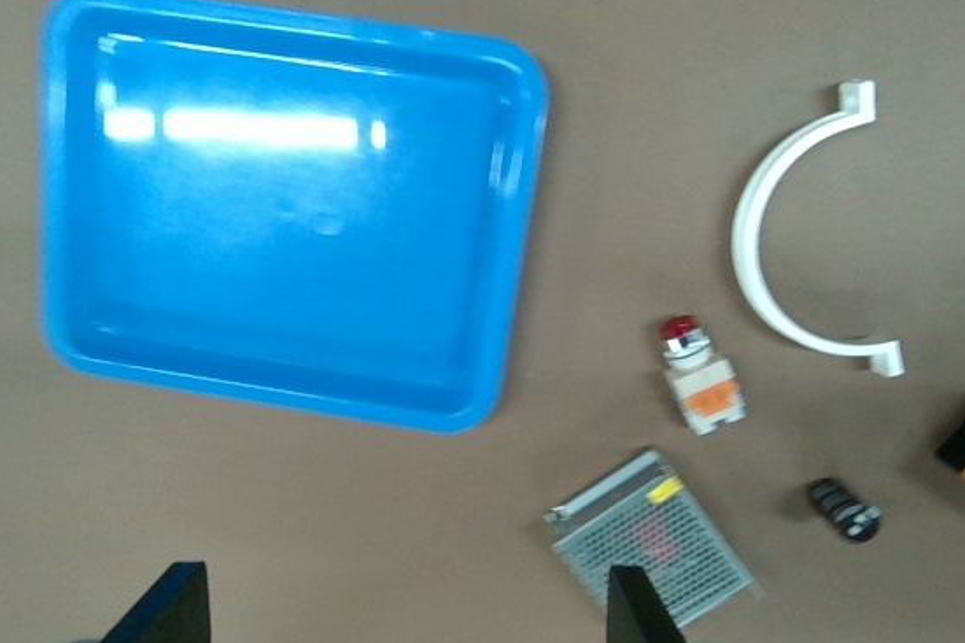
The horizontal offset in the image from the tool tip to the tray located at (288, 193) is 10.6 centimeters left.
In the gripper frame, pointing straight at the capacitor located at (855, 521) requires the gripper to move down.
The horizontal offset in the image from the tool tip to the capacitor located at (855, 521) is 28.5 centimeters right.
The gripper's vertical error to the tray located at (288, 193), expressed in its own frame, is 14.2 centimeters up.
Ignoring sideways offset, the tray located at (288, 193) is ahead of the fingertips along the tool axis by 33.2 centimeters.
